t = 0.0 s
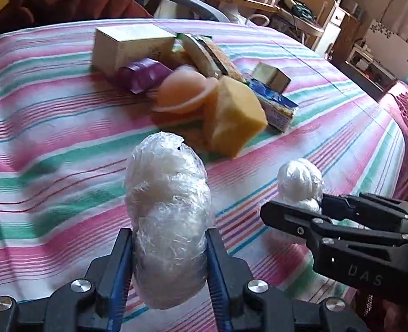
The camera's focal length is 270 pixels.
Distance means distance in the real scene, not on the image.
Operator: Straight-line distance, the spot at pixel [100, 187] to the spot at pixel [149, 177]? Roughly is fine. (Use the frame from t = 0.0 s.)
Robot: Estimated: 9 cm.
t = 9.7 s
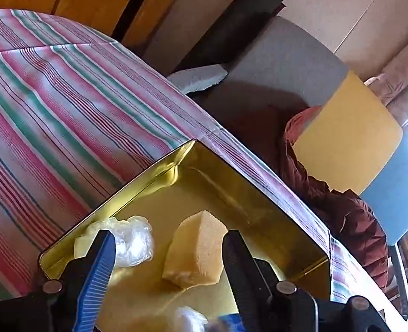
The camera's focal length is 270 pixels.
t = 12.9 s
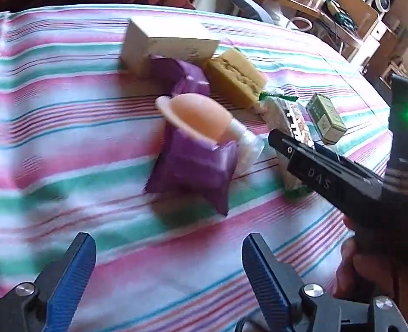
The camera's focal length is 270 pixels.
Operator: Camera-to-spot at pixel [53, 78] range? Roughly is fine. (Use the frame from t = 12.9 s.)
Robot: Maybe 22 cm.
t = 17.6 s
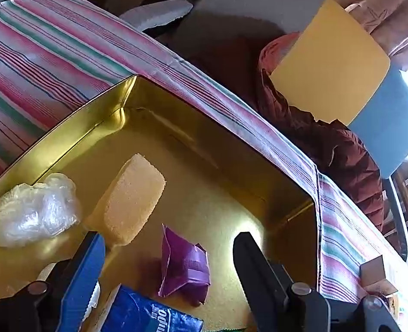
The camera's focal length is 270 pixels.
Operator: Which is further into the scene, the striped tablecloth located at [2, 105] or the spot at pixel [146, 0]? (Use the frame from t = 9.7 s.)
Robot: The spot at pixel [146, 0].
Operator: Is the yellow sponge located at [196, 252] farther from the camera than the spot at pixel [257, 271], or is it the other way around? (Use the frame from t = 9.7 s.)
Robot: The more distant is the yellow sponge located at [196, 252].
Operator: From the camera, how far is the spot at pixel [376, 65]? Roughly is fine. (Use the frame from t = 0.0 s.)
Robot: The depth is 222 cm.
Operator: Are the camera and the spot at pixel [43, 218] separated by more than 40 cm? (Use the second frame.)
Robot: No.
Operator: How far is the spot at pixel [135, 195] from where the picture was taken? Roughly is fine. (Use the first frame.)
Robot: Around 11 cm.
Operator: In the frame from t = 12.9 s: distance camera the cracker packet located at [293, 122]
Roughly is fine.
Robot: Close to 25 cm.
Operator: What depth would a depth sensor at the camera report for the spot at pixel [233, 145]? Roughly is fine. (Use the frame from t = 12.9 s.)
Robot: About 20 cm from the camera.
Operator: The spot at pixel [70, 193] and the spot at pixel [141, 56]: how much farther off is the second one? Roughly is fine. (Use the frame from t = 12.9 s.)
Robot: Roughly 8 cm.
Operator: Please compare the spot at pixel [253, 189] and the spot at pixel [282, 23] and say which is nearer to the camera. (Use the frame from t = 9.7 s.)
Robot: The spot at pixel [253, 189] sits closer.
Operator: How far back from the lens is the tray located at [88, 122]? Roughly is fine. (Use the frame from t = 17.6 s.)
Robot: Estimated at 24 cm.
